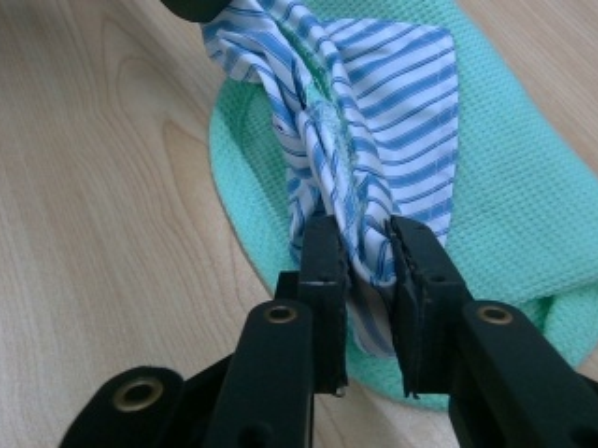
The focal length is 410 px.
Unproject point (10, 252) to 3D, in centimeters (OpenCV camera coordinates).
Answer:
(-10.3, 1.0, 15.3)

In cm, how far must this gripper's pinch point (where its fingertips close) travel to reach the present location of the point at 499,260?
5.4

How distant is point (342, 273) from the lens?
0.081 m

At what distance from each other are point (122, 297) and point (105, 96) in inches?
3.62

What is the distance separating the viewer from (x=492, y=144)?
143 millimetres

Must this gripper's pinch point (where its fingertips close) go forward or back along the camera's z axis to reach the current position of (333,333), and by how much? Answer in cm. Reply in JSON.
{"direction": "back", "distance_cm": 3.7}

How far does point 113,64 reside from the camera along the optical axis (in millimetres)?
189

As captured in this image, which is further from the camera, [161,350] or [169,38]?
[169,38]

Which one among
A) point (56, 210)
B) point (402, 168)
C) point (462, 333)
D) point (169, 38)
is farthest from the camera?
point (169, 38)

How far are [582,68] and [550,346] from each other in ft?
0.584

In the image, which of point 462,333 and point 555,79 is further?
point 555,79

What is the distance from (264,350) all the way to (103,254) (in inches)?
4.40

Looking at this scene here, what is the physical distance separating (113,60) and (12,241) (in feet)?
0.295

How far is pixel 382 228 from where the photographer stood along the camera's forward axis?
3.91 inches

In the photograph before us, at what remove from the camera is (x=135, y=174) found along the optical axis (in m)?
0.165

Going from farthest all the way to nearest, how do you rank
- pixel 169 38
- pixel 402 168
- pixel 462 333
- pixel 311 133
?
pixel 169 38 > pixel 402 168 > pixel 311 133 > pixel 462 333

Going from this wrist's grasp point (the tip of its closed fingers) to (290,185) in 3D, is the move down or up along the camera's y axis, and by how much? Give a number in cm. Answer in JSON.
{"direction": "up", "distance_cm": 1.9}

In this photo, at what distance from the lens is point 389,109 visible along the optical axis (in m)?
0.142

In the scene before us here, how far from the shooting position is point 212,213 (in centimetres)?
15.7

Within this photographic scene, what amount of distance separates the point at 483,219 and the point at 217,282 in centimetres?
9.5

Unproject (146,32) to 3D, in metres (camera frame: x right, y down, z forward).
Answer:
(-0.071, -0.090, 0.196)

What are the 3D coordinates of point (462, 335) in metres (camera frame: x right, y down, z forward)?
(0.027, 0.019, 0.066)

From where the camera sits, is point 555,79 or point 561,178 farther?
point 555,79

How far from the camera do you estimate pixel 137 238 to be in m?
0.154

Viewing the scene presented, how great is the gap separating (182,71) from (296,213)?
9.8cm

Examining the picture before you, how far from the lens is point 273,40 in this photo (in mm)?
125

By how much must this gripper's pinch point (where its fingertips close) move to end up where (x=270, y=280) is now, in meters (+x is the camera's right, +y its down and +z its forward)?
(-0.027, 0.013, 0.031)
